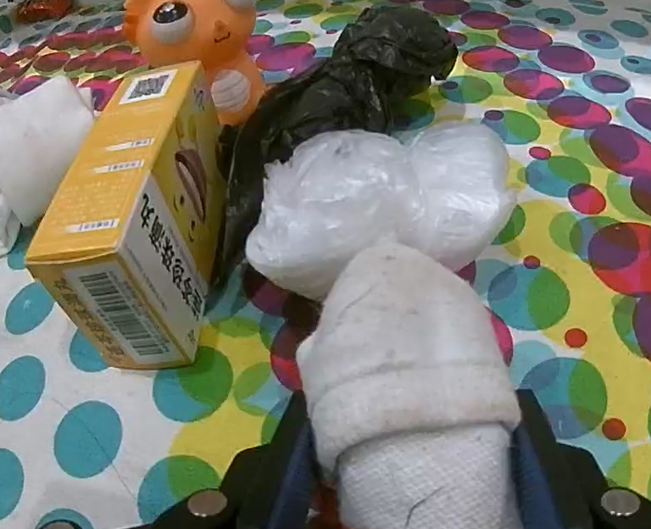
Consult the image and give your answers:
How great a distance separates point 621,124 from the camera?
0.191m

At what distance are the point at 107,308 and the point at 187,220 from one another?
0.038 metres

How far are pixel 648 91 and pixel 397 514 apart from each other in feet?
0.737

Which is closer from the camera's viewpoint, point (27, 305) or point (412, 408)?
point (412, 408)

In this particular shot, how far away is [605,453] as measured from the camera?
110mm

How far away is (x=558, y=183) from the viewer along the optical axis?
173 millimetres

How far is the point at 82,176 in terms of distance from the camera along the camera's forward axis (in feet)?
0.431

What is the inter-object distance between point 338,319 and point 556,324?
70 mm

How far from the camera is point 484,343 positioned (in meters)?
0.103

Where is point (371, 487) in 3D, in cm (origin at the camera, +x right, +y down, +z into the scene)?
(0.8, 4.3, 9.3)

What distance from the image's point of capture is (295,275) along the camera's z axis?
12.7 cm

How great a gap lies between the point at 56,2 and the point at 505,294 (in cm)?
47.2

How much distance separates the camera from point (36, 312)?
6.76 inches

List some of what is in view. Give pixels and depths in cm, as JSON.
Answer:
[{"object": "orange toy", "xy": [202, 27], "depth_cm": 18.1}, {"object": "black bag", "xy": [349, 76], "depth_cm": 16.8}, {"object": "yellow box", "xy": [134, 221], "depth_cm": 11.9}, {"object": "rolled white sock", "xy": [418, 390], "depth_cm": 9.5}]

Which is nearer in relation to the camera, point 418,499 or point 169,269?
point 418,499

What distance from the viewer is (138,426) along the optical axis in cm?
13.7

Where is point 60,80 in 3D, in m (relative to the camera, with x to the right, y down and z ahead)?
(-0.115, -0.076, 0.190)

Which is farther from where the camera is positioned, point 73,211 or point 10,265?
point 10,265
